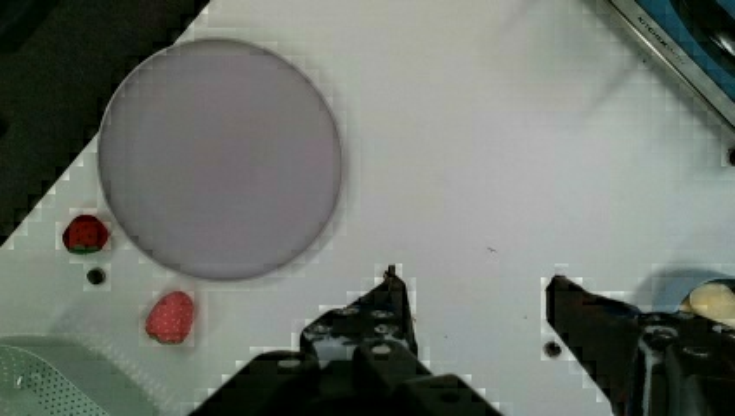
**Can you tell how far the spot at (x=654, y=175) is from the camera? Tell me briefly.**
Close to 52.9 cm.

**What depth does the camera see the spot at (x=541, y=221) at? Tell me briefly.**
52.5 cm or so.

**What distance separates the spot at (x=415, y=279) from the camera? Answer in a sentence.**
It's about 52.3 cm away.

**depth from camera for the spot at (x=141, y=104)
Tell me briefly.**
51.3 cm.

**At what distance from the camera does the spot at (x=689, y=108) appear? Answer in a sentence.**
The camera is 53.1 cm from the spot at (x=689, y=108).

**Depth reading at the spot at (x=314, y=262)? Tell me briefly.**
Approximately 51.8 cm.

